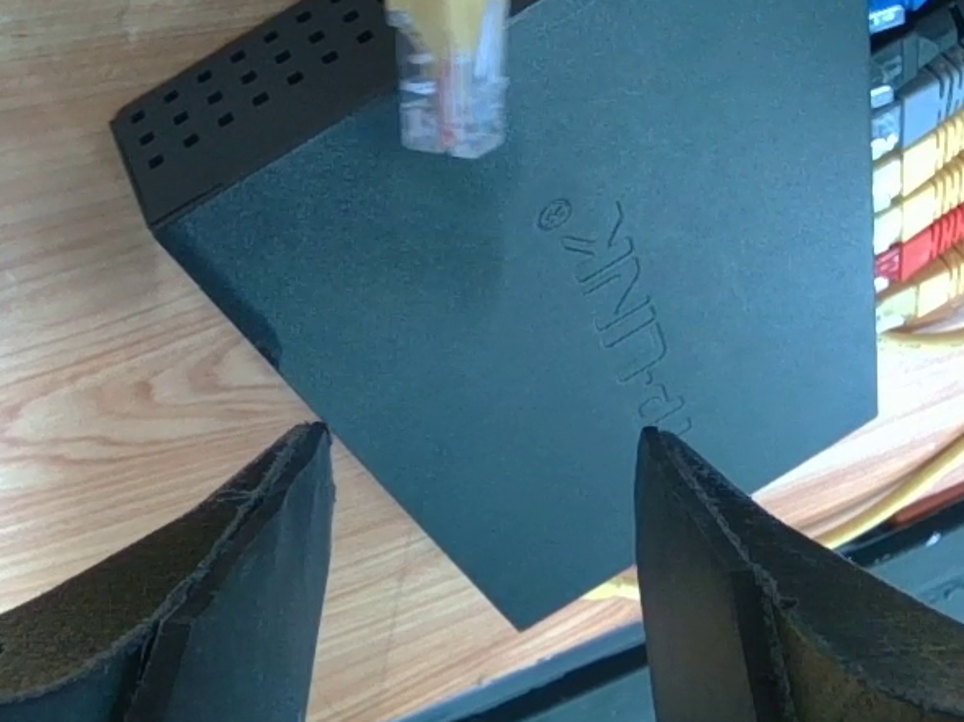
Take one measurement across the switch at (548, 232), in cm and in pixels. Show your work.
Physical size ≈ 9.7 cm
Opposite edges: (291, 387), (865, 42)
Size in pixels = sqrt((865 - 291)^2 + (387 - 42)^2) = 670 px
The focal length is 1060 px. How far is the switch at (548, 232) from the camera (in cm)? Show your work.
Distance from the camera = focal length * physical size / size in pixels = 1060 * 9.7 / 670 = 15.3 cm
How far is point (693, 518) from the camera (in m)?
0.109
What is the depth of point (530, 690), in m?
0.355
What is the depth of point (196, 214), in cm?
12.4
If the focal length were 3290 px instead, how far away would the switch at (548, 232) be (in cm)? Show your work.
Distance from the camera = focal length * physical size / size in pixels = 3290 * 9.7 / 670 = 47.6 cm
